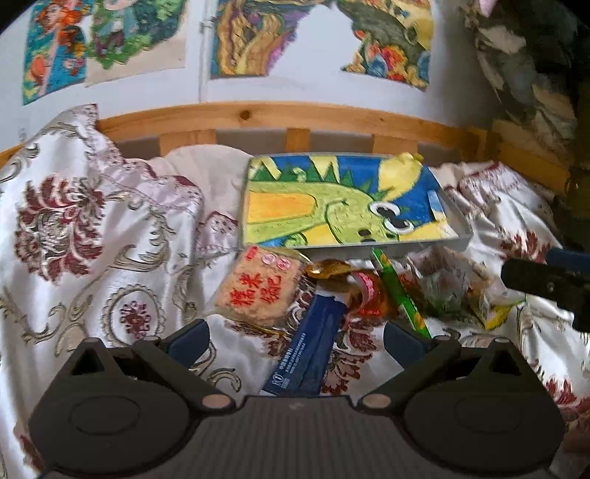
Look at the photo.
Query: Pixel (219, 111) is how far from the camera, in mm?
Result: 455 millimetres
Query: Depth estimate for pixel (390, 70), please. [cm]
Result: 50.9 centimetres
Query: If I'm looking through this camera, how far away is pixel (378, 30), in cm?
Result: 44.9 centimetres
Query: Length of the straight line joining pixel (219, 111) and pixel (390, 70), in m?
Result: 0.407 metres
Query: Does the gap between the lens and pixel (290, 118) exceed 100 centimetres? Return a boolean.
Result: false
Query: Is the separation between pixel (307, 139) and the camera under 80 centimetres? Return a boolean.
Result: true
